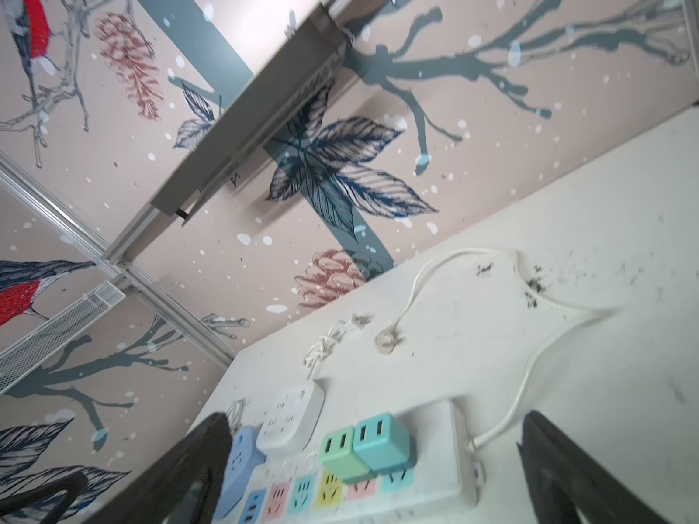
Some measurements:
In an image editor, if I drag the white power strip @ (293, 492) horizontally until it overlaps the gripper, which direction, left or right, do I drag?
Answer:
right
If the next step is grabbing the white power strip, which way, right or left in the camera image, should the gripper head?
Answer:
left
